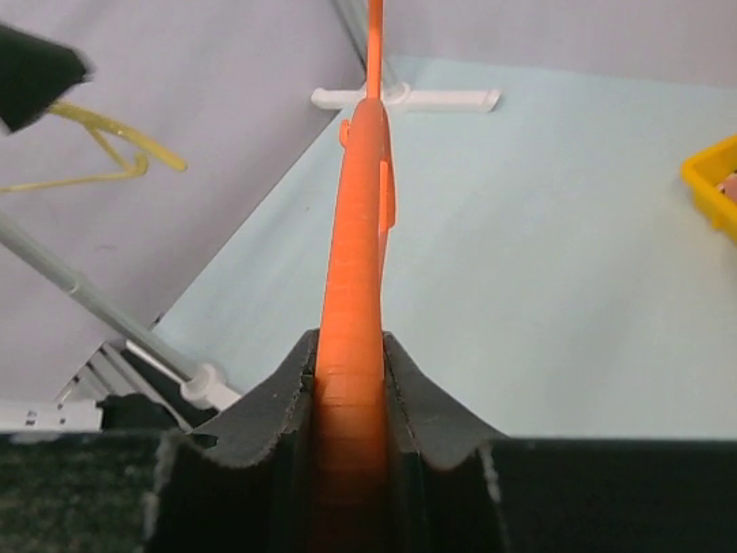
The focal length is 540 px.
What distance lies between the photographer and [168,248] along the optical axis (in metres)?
0.898

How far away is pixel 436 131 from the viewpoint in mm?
846

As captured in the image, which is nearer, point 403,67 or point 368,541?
point 368,541

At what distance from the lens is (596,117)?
28.94 inches

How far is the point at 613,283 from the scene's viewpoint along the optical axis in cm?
59.2

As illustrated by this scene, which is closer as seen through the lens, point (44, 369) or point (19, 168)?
point (19, 168)

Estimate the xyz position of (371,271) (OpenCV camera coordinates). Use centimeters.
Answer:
(0.1, -0.1, 12.9)

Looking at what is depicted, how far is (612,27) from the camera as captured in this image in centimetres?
71.1

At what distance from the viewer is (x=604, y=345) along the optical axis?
559 millimetres

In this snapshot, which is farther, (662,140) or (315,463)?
(662,140)

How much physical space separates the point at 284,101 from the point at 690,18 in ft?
2.056

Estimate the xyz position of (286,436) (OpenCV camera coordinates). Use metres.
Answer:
(-0.012, 0.023, 0.076)

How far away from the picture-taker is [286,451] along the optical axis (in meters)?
0.069

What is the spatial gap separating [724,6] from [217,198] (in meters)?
0.762

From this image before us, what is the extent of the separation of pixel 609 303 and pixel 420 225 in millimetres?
273

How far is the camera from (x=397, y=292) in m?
0.701

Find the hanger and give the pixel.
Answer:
(352,249)

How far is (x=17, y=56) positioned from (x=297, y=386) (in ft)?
0.878
